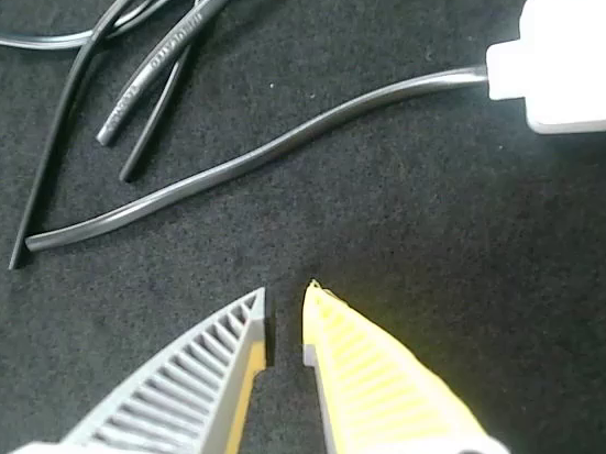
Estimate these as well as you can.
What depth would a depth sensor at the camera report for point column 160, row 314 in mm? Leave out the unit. 141
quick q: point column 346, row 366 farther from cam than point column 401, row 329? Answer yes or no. no
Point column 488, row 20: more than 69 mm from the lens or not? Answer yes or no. yes
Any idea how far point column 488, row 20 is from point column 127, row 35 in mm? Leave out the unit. 97
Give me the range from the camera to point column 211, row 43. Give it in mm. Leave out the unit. 136
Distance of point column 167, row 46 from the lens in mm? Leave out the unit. 137
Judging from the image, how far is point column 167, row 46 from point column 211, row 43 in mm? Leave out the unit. 12
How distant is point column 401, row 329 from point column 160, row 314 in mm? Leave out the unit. 67
